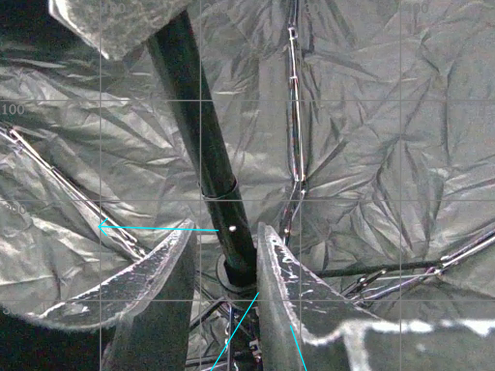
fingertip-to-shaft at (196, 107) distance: 0.071 m
